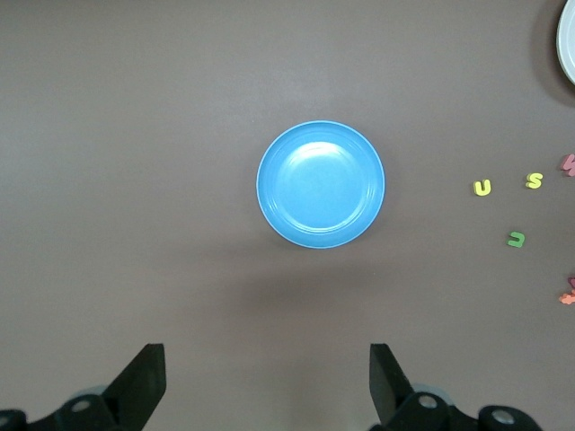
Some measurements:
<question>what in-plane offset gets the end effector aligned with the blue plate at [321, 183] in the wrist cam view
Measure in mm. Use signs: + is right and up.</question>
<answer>(59, 85)</answer>
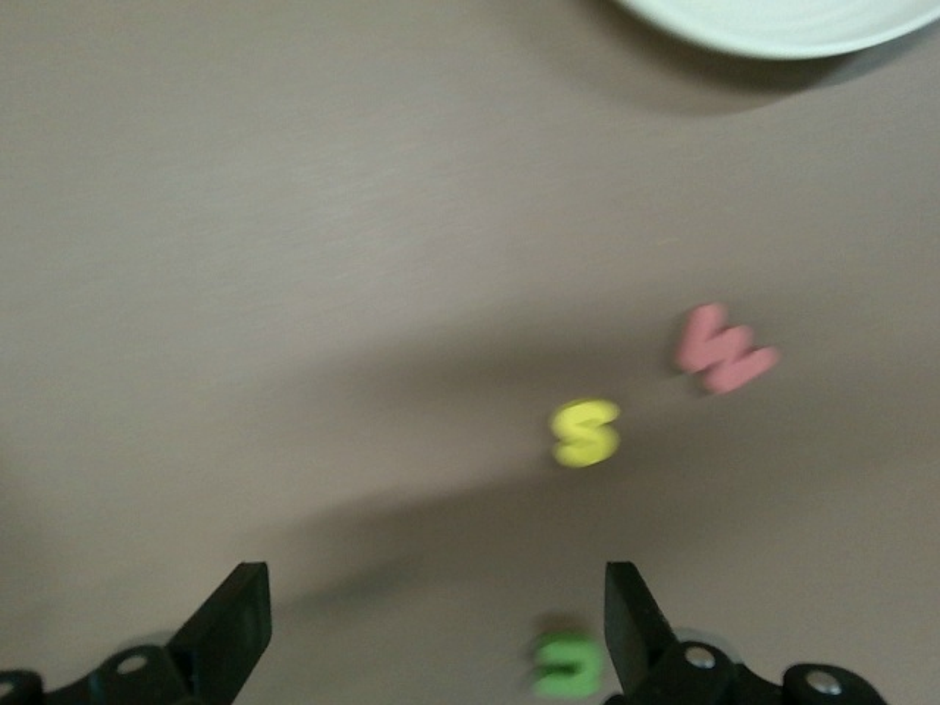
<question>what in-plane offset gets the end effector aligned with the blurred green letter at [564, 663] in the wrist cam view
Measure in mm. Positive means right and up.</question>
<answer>(47, -69)</answer>
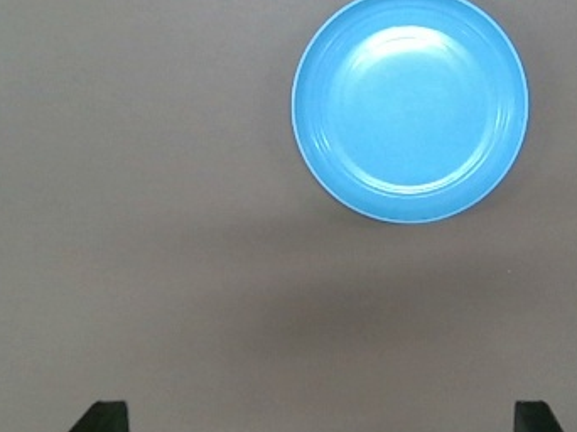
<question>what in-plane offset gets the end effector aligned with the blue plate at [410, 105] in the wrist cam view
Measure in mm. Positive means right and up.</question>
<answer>(49, 80)</answer>
